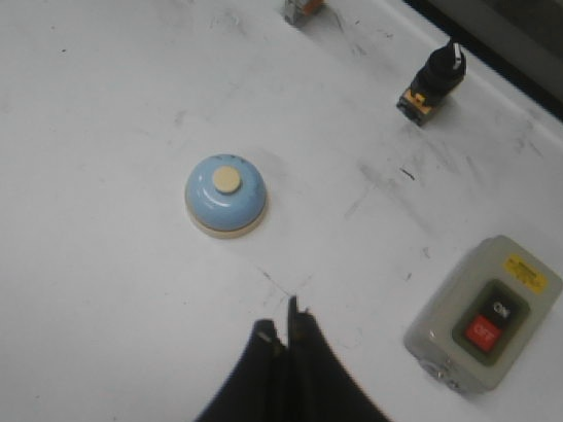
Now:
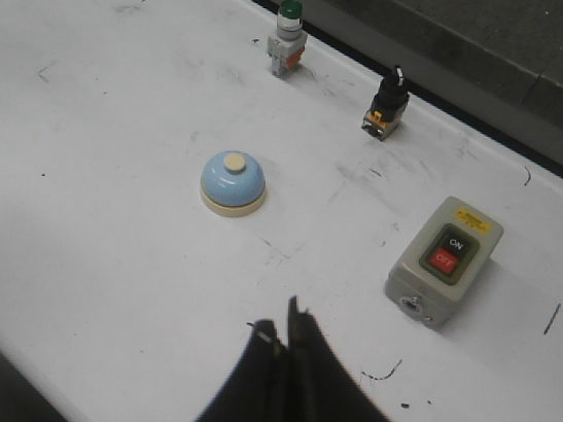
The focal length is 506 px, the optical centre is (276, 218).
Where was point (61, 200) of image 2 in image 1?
[13, 213]
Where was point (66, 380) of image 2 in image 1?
out of view
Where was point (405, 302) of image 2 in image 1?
[427, 365]
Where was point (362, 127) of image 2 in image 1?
[397, 105]
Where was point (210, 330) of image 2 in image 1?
[194, 394]
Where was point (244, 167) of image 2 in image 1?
[239, 185]
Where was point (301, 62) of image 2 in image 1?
[324, 1]
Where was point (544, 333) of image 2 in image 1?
out of view
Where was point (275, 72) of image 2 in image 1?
[288, 18]
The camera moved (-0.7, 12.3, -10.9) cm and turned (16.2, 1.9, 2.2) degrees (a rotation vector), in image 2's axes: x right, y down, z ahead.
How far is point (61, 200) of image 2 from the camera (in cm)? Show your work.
Same point in image 1: (13, 213)
Lens distortion: small
With the camera's turn undone = (13, 213) rotated by (-16.2, -1.9, -2.2) degrees = (-18, 372)
Shift in y = 372 - 200 = 172 px
Pixels from centre = 372 - 218 = 154 px
Depth = (focal length · move down - pixels from centre · move ahead) / shift = (506 · 12.3 - 154 · (-10.9)) / 172 = (6223.8 - (-1678.6)) / 172 = 7902.4 / 172 = 45.9 cm
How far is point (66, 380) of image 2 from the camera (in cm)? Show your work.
Same point in image 1: out of view, so can't triangulate
Estimated depth ≈ 36.9 cm
